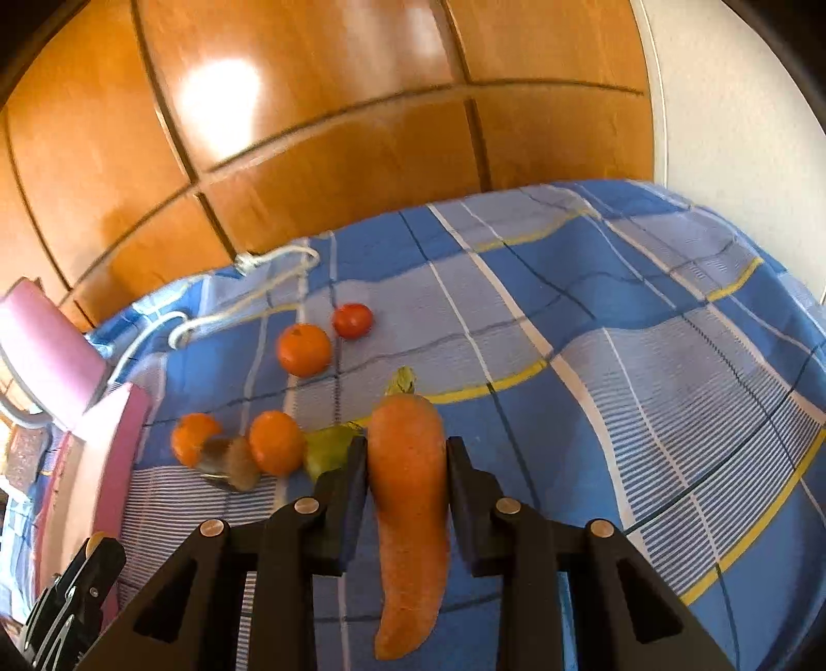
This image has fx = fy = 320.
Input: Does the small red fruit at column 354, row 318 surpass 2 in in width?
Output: nope
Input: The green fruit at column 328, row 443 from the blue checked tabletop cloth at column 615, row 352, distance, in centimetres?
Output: The distance is about 16.3 cm.
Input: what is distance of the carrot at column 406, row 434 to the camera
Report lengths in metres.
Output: It's roughly 0.105 m from the lens.
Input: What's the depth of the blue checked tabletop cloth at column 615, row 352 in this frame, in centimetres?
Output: Around 15.3 cm.
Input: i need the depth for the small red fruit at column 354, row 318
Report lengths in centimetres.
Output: The small red fruit at column 354, row 318 sits about 23.1 cm away.
